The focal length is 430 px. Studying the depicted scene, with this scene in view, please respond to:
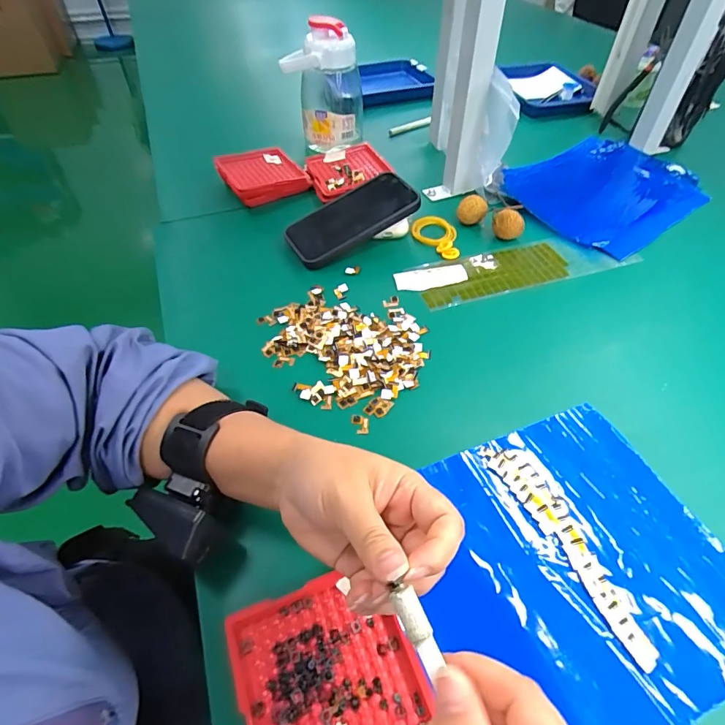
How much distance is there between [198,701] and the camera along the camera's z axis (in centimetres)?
30.5

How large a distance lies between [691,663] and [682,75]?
2.265ft

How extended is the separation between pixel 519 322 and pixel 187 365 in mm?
321

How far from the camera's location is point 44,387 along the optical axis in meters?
0.27

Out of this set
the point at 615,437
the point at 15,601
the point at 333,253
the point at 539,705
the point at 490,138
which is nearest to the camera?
the point at 539,705

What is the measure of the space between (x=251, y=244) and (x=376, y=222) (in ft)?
0.51

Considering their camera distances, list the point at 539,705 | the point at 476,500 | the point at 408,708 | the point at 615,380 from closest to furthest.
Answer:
the point at 539,705
the point at 408,708
the point at 476,500
the point at 615,380

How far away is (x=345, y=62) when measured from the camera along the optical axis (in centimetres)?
60.6

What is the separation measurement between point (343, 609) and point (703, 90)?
0.82 meters

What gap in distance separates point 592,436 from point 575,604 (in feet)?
0.44

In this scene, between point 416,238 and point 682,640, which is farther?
point 416,238

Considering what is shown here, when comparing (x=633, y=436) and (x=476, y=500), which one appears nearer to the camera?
(x=476, y=500)

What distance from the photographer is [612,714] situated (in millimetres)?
241

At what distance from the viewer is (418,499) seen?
22.3 centimetres

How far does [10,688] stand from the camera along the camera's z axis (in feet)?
0.65

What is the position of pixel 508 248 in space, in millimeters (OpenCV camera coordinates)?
(179, -139, 529)

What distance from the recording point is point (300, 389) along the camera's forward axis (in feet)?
1.24

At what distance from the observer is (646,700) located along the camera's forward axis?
244 mm

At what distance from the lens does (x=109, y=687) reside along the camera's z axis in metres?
0.24

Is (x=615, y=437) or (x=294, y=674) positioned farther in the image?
(x=615, y=437)

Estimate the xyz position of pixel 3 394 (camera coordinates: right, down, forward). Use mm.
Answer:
(-192, 17, 231)

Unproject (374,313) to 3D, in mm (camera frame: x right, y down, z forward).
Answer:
(13, -51, 452)

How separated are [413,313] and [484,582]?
0.857ft
